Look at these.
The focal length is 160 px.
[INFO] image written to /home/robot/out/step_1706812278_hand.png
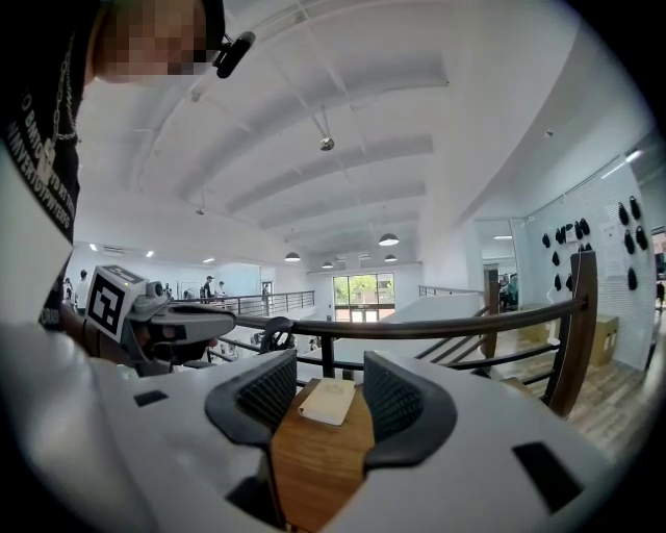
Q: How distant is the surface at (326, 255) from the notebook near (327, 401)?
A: About 6.21 metres, straight-line.
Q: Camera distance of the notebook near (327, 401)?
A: Maybe 0.50 metres.
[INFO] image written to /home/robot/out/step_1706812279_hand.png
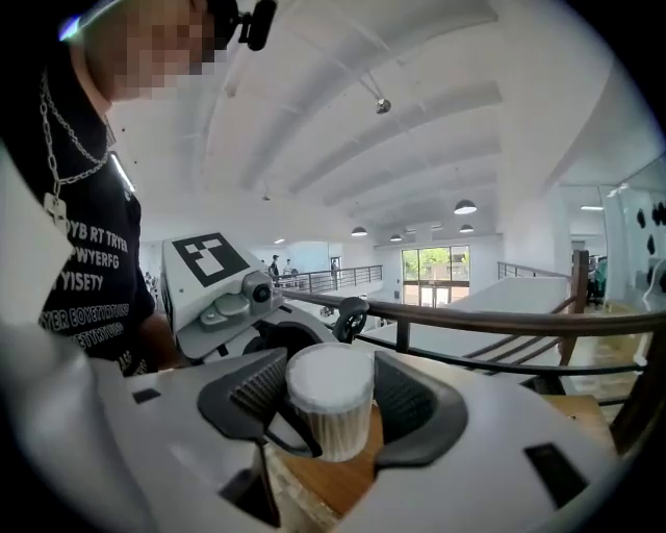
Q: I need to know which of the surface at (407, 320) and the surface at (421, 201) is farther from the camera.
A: That's the surface at (421, 201).
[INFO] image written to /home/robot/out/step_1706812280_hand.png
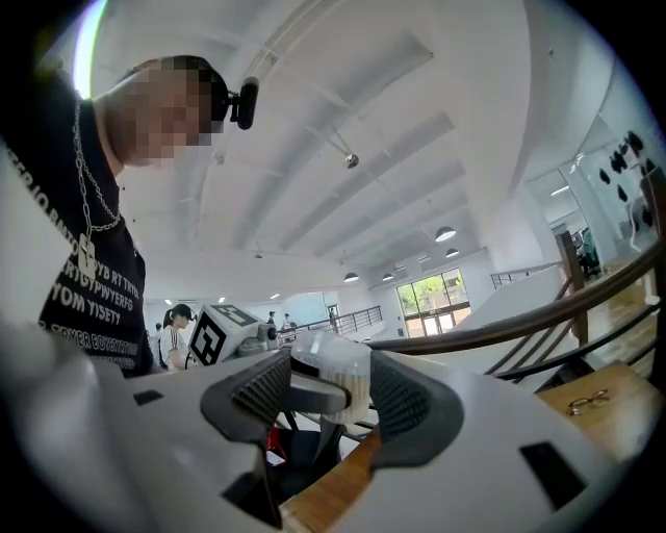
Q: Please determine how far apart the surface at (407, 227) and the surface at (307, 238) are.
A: Best guess: 3.40 metres.
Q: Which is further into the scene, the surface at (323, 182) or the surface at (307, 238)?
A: The surface at (307, 238).
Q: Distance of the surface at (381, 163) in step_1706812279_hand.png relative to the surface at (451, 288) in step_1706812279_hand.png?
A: Just about 5.83 metres.
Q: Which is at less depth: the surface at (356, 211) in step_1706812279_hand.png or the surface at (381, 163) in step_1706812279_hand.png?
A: Closer: the surface at (381, 163) in step_1706812279_hand.png
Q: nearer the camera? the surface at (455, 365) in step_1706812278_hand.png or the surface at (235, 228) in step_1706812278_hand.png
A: The surface at (455, 365) in step_1706812278_hand.png sits closer.
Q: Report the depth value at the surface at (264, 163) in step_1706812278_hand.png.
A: Roughly 2.75 metres.
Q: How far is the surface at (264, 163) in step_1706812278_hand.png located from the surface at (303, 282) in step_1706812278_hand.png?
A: Looks like 4.38 metres.
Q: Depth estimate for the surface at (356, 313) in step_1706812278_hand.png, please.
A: 6.35 metres or so.
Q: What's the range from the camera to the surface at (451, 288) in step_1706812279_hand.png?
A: I'd say 5.91 metres.
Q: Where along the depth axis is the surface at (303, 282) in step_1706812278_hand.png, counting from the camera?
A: The camera is 6.21 metres from the surface at (303, 282) in step_1706812278_hand.png.
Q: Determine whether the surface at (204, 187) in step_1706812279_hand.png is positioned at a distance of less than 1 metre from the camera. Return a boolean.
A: false
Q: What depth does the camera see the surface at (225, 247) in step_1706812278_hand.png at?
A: It's roughly 4.54 metres from the lens.
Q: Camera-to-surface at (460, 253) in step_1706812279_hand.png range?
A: I'd estimate 5.54 metres.
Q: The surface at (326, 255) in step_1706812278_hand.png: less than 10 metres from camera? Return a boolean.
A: true
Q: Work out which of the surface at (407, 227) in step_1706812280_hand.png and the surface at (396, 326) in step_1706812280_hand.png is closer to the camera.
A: The surface at (407, 227) in step_1706812280_hand.png.
